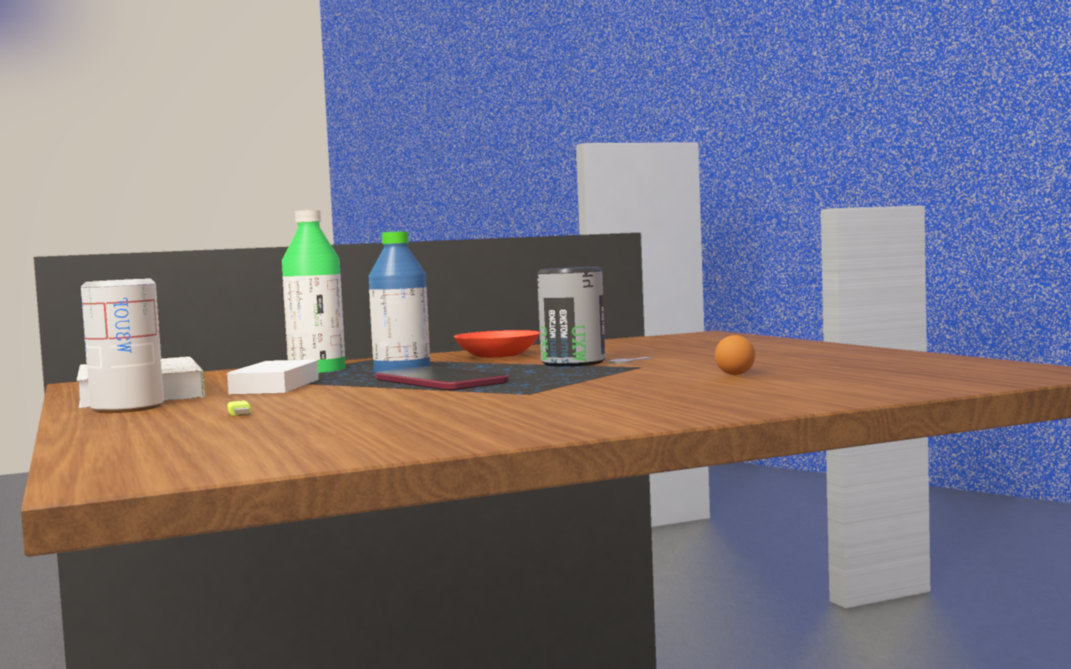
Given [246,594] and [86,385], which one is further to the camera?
[246,594]

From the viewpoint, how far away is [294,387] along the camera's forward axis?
1.16 metres

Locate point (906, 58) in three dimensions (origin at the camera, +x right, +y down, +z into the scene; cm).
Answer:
(134.8, -100.2, 405.6)

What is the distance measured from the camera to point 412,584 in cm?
176.4

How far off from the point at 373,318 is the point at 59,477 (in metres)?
0.57

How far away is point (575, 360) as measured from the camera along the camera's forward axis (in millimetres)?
1252

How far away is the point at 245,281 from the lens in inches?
64.51

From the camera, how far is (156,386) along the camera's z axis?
3.451ft

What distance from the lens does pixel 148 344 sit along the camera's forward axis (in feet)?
3.42

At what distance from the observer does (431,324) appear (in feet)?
5.75

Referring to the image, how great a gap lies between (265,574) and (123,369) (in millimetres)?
726

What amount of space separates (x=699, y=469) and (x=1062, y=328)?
1314 mm

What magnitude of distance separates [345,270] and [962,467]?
3.04 metres

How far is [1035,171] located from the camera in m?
3.78

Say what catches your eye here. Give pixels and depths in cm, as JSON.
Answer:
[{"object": "bottle", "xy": [398, 307], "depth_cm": 125.6}, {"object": "box", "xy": [273, 377], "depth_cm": 112.6}]

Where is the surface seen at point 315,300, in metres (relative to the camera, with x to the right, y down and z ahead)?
(-0.257, -0.040, 1.305)

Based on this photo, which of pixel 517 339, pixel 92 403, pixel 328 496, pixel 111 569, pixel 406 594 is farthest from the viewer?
pixel 406 594

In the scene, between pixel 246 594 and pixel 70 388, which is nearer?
pixel 70 388
